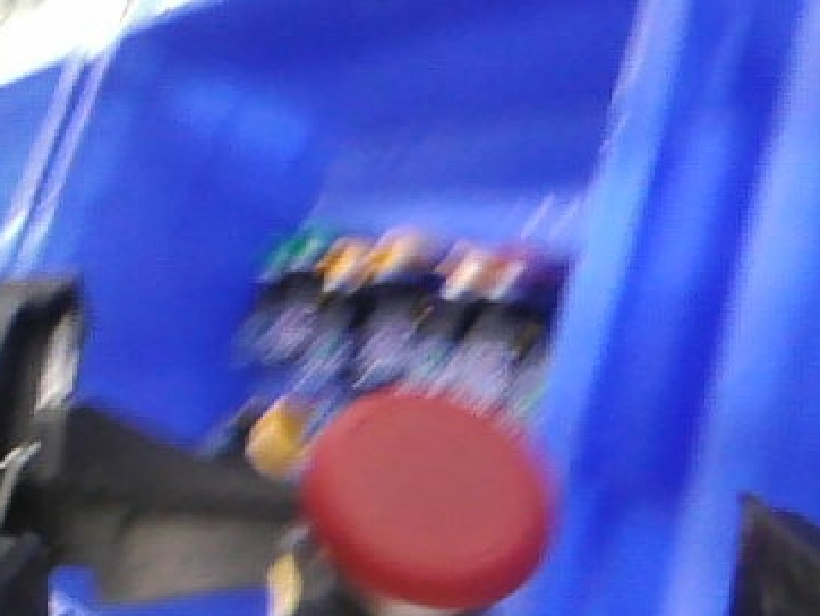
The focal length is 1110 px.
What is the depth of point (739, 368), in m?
0.233
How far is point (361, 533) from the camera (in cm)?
14.7
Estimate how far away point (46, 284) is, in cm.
23.3
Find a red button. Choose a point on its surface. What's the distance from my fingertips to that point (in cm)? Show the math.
Where the fingertips would meet: pixel (389, 604), depth ≈ 11.7 cm
Red button: pixel (426, 497), depth ≈ 15.3 cm
Forward = object depth − fingertip depth = 15.3 − 11.7 = 3.6 cm
Right of the fingertips ≈ 0.5 cm
Down from the fingertips ≈ -0.5 cm
Straight-line distance = √(forward² + right² + down²) = √(3.6² + 0.5² + (-0.5)²) = 3.7 cm
